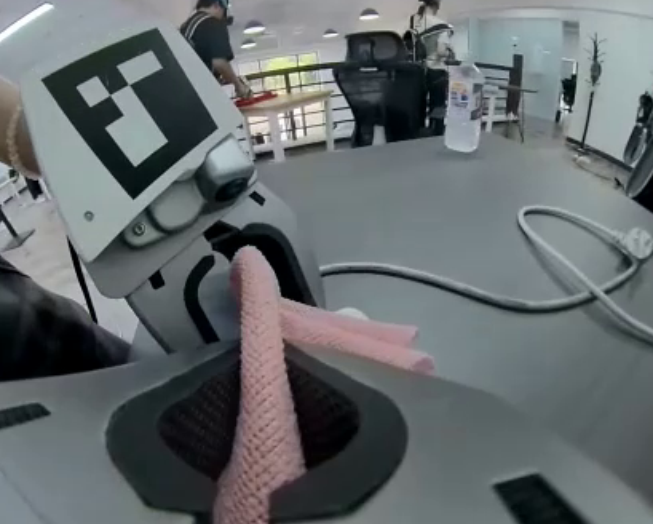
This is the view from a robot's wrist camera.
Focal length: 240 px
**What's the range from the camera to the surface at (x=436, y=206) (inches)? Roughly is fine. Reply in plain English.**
From the look of it, the surface at (x=436, y=206) is 12 inches from the camera.

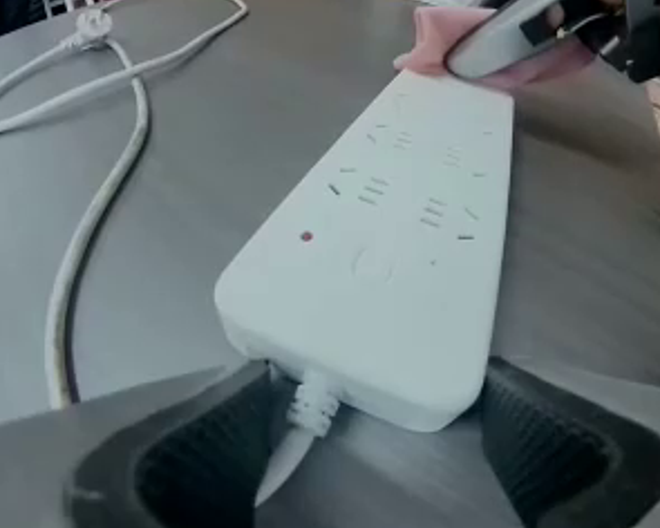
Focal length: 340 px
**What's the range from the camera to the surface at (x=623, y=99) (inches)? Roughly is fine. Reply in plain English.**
From the look of it, the surface at (x=623, y=99) is 11 inches from the camera.

